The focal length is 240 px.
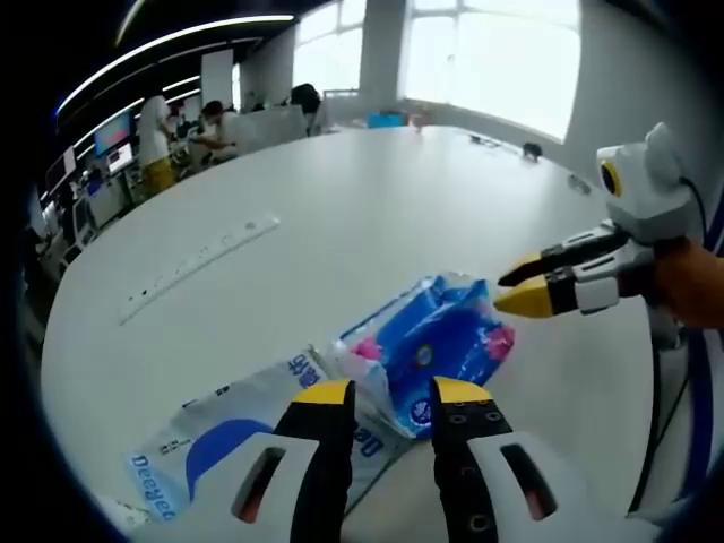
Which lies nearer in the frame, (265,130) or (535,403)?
(535,403)

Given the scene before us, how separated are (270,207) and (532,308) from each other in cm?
40.0

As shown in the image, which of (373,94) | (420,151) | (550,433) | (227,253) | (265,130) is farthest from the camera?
(373,94)

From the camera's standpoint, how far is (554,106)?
116.4cm

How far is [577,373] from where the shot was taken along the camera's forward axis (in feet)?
0.56

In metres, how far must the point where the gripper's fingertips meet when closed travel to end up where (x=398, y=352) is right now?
0.03

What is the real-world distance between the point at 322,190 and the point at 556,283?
1.334ft

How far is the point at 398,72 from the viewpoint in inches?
70.67

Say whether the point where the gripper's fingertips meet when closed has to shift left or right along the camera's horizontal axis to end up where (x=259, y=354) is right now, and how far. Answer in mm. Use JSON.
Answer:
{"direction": "left", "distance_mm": 106}

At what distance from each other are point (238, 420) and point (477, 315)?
0.21 m

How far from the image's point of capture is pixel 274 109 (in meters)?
1.05

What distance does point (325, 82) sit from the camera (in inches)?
96.37

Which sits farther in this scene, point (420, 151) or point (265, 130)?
point (265, 130)

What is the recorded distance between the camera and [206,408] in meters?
0.12

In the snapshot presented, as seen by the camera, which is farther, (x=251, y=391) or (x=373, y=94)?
(x=373, y=94)

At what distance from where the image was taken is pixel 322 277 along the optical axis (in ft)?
0.83

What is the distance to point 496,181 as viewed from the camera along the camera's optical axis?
0.54m

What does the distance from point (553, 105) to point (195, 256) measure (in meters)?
2.28

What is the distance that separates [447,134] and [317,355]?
1313mm

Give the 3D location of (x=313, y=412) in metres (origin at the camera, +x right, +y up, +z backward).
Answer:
(-0.027, -0.050, -0.077)

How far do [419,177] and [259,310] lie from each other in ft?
1.42

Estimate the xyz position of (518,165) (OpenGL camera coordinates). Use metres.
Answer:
(0.514, 0.437, -0.751)

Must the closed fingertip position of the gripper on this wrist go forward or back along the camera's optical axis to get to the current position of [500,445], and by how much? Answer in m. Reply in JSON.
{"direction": "back", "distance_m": 0.070}

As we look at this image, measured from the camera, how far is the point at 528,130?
1438 mm

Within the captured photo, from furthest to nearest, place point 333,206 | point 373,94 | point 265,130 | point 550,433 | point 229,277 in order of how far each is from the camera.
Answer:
1. point 373,94
2. point 265,130
3. point 333,206
4. point 229,277
5. point 550,433

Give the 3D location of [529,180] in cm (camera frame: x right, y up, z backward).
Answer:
(46.3, 31.6, -62.2)

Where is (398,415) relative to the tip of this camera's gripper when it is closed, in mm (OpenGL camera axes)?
(11, -41, -18)
